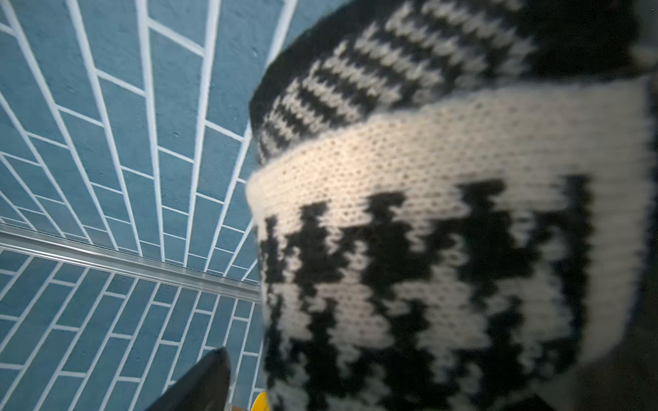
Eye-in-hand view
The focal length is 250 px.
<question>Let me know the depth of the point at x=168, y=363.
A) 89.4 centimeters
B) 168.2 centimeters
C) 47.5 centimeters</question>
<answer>C)</answer>
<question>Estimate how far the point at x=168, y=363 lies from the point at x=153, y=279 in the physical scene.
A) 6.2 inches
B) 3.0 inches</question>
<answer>A)</answer>
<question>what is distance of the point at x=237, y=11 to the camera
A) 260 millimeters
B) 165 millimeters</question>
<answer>B)</answer>
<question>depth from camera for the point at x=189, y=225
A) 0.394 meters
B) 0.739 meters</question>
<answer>A)</answer>
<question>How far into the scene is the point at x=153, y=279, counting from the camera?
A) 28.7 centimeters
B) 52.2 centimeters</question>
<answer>B)</answer>
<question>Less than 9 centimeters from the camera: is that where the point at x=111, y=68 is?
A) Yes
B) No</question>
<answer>B)</answer>
